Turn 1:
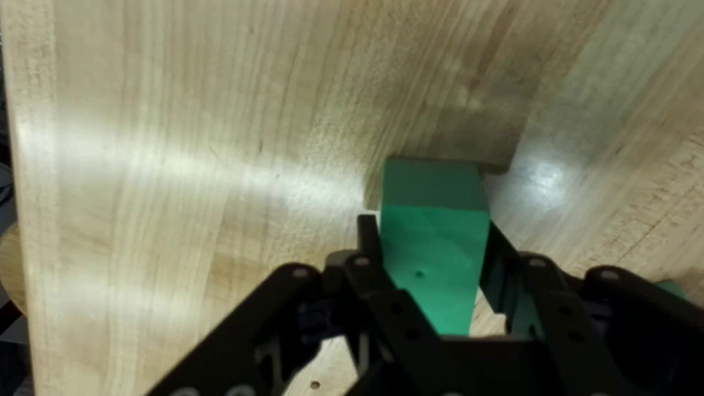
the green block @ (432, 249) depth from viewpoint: 14.2 cm
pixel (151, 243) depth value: 21.2 cm
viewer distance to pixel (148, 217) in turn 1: 20.3 cm
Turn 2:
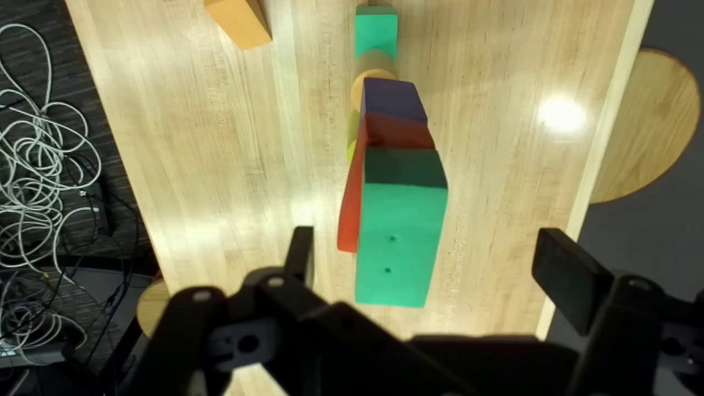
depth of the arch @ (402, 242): 19.1 cm
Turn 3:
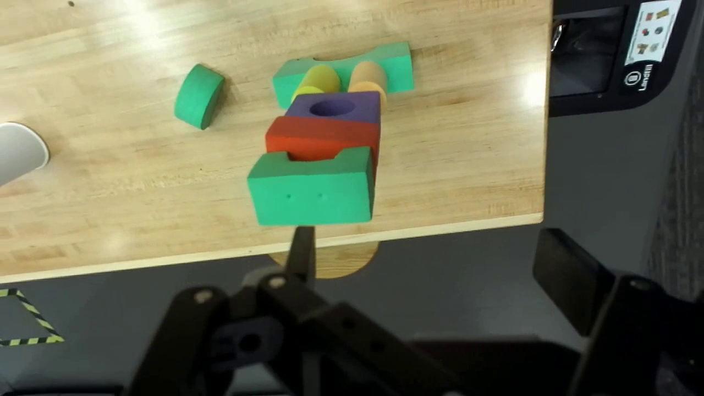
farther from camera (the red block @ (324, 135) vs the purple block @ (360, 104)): the purple block
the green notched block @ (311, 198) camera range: 25.1 cm
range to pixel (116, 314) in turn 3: 231.0 cm
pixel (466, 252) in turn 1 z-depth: 14.1 cm
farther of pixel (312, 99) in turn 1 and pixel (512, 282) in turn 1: pixel (312, 99) in turn 1
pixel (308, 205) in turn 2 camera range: 53.7 cm
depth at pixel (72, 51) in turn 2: 131.8 cm
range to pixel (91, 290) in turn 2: 162.3 cm
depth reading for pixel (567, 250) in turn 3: 14.0 cm
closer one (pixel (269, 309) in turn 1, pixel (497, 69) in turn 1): pixel (269, 309) in turn 1
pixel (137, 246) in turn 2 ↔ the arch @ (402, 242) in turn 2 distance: 179.5 cm
